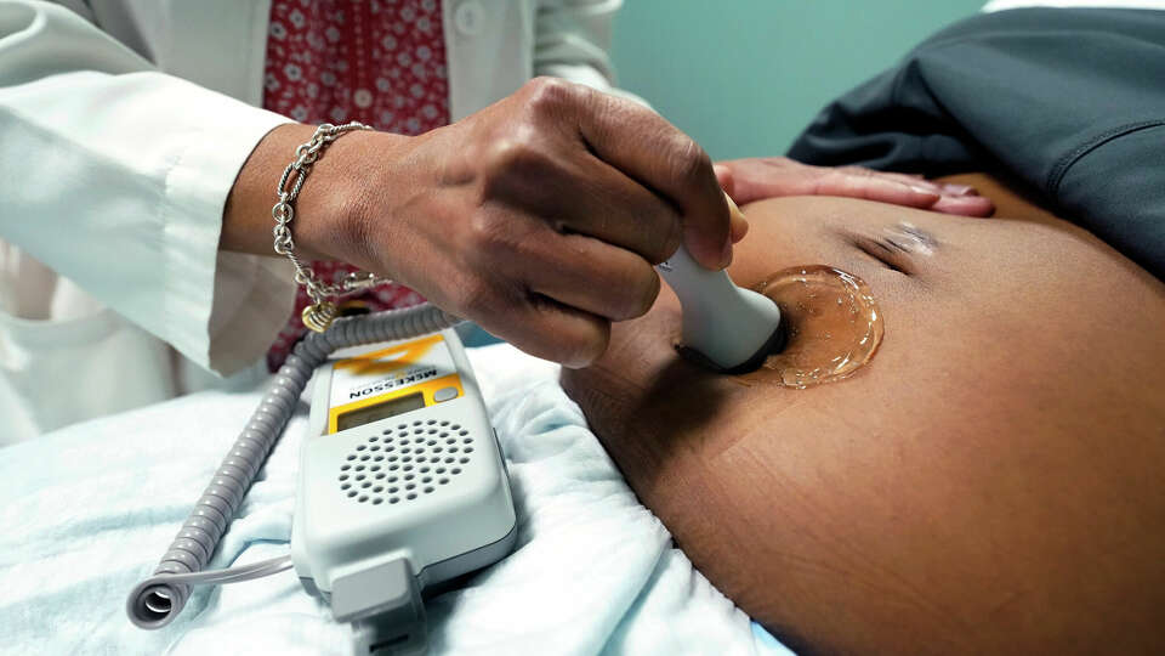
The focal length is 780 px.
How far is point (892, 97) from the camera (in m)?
0.459
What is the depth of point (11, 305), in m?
0.456
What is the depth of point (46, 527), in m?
0.325
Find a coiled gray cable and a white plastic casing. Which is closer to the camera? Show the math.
Coiled gray cable: pixel (254, 454), depth ≈ 35.2 cm
White plastic casing: pixel (403, 520), depth ≈ 26.3 cm
Depths: 26.3 < 35.2
Answer: white plastic casing
